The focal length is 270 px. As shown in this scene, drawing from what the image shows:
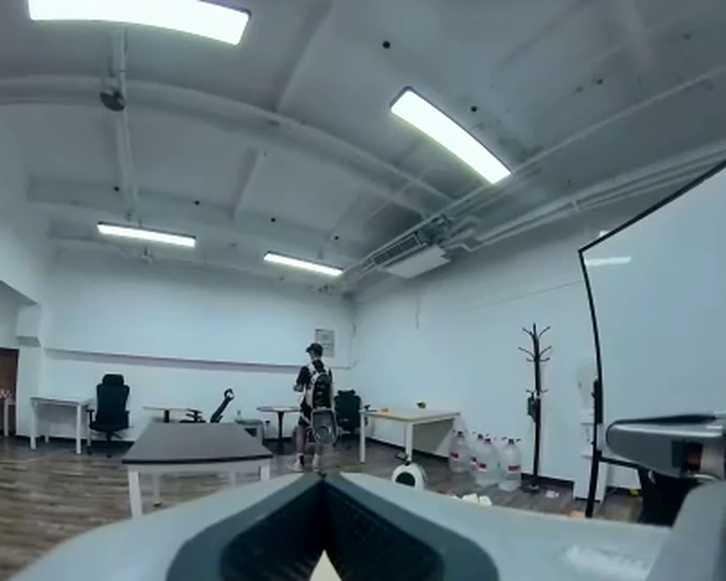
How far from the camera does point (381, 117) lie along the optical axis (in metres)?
2.529

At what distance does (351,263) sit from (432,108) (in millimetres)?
3079

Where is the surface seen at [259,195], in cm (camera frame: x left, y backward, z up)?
(126.5, -326.9, 124.5)

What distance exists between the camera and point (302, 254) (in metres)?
4.251

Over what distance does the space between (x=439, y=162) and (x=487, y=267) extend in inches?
57.61

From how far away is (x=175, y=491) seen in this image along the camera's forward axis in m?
1.775

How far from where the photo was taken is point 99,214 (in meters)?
2.508

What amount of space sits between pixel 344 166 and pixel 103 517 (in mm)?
3846

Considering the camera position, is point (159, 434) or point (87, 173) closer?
point (159, 434)

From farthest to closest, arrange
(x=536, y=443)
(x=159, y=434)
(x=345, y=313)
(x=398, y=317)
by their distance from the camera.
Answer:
(x=345, y=313)
(x=398, y=317)
(x=536, y=443)
(x=159, y=434)

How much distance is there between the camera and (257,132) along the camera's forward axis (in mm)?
2250

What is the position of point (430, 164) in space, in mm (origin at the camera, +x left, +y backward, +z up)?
(-783, -3075, 1442)

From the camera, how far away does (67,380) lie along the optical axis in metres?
2.486

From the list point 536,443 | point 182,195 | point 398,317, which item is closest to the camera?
point 536,443

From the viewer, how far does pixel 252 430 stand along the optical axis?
11.962ft

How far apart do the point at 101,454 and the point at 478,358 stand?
5263 mm

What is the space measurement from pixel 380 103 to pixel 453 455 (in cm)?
398.8

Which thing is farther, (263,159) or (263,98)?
(263,159)

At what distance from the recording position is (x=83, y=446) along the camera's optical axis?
7.251 ft

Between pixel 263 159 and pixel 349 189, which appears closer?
pixel 263 159

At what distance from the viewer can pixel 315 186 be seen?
3.261m

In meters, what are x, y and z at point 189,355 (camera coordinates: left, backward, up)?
(2.768, -3.713, -0.973)

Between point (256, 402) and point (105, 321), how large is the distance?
2851 millimetres
